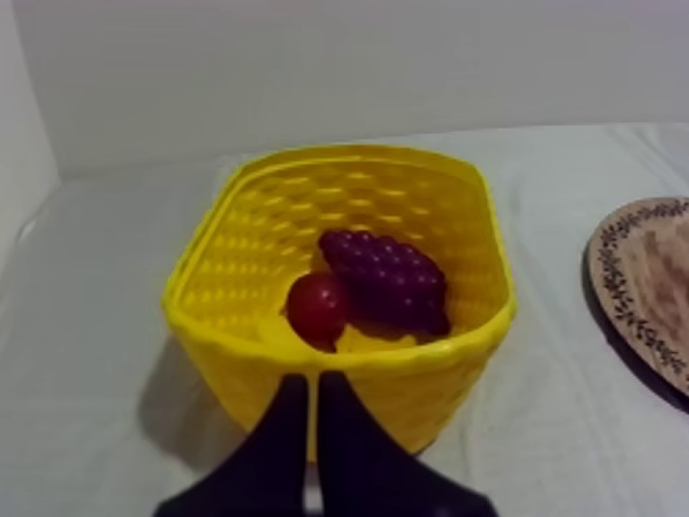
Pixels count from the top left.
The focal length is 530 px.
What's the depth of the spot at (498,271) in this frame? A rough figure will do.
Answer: Approximately 12 inches.
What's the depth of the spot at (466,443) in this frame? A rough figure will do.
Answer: Approximately 12 inches.
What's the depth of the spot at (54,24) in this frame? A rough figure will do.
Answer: Approximately 22 inches.
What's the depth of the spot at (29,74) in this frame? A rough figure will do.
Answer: Approximately 23 inches.
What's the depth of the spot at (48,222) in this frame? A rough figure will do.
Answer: Approximately 24 inches.
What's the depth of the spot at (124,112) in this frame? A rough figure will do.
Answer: Approximately 26 inches.
